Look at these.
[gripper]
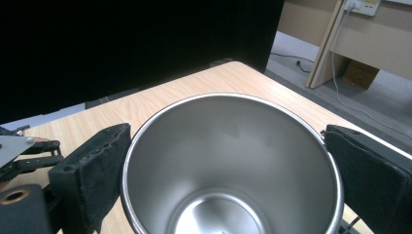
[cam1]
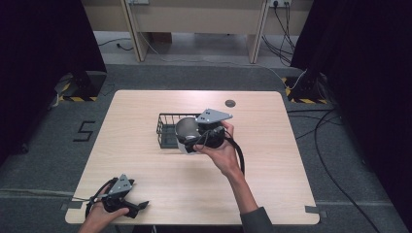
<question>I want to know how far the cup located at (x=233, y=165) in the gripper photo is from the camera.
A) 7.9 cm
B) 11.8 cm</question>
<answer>B</answer>
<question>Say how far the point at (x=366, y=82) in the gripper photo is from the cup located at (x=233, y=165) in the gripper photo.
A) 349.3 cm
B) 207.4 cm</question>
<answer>B</answer>
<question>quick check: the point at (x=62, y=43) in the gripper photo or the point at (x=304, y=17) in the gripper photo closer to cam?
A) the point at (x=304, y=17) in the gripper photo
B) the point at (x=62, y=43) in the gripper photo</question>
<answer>B</answer>
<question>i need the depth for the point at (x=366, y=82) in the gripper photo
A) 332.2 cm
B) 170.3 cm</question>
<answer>B</answer>
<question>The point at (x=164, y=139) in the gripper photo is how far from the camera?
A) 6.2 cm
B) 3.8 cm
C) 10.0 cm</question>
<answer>C</answer>
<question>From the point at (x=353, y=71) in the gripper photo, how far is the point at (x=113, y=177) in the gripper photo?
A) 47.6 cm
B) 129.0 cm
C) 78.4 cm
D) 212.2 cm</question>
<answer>D</answer>
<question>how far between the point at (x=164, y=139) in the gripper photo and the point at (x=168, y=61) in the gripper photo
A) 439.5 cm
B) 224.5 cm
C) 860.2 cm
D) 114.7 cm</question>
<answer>D</answer>
